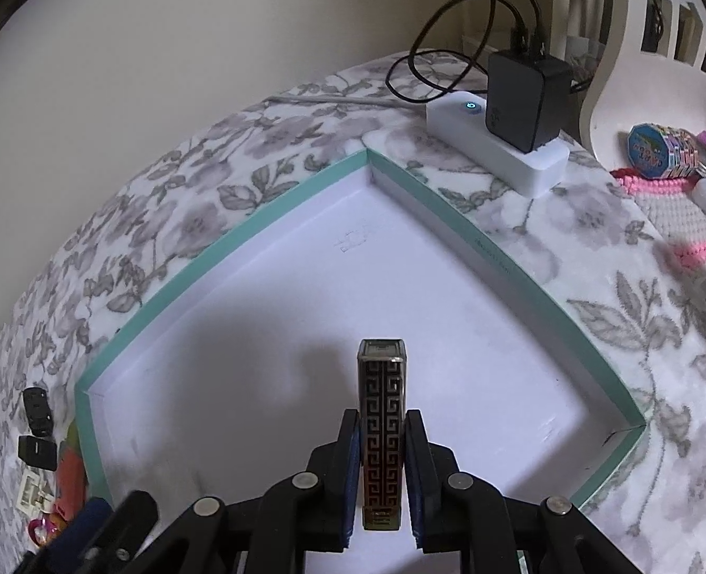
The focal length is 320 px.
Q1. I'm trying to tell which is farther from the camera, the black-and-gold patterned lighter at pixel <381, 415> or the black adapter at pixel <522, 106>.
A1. The black adapter.

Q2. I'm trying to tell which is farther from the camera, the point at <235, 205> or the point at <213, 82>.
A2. The point at <213, 82>.

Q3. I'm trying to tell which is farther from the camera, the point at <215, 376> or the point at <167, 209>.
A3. The point at <167, 209>.

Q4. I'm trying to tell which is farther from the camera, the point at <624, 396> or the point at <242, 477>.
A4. The point at <242, 477>.

